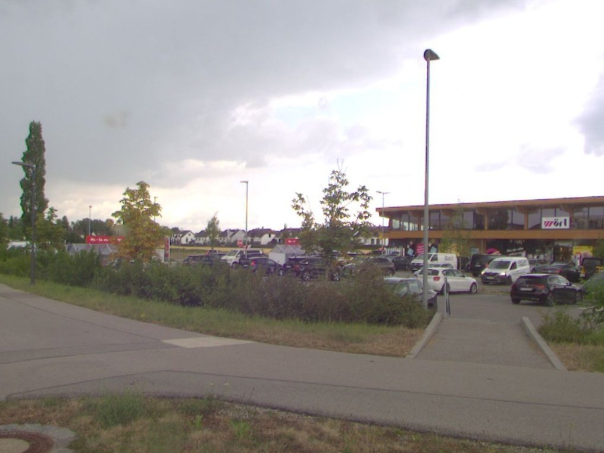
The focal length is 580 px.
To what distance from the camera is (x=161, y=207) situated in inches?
1073

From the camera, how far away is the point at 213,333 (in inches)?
379

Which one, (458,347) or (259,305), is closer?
(458,347)

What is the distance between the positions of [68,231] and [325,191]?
27.8 metres

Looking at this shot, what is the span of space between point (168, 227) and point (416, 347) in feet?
62.8

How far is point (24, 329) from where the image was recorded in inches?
360

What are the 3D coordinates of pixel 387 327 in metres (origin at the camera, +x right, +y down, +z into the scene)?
(1.56, 1.79, 10.97)

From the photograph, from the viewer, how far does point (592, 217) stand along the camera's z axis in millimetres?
71653

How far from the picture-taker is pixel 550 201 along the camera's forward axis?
7308 centimetres

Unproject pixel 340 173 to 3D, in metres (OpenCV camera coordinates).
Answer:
(1.05, -1.42, 16.57)

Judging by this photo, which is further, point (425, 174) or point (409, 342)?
point (425, 174)

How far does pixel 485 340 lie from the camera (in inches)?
401

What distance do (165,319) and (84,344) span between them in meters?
3.12

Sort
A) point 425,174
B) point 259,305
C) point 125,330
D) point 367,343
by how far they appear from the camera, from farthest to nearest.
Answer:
point 425,174 > point 259,305 > point 125,330 > point 367,343

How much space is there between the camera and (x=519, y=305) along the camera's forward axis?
28.0 metres

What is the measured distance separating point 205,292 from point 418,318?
9.01 metres

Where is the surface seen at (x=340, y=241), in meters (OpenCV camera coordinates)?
(1.05, 0.40, 16.38)

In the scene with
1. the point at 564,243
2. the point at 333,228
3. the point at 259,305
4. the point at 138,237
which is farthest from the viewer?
the point at 564,243

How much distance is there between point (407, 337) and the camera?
9.57 metres

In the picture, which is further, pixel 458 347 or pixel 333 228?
pixel 333 228

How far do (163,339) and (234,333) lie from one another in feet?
4.26

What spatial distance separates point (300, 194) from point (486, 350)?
312 inches

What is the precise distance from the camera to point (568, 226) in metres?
65.0
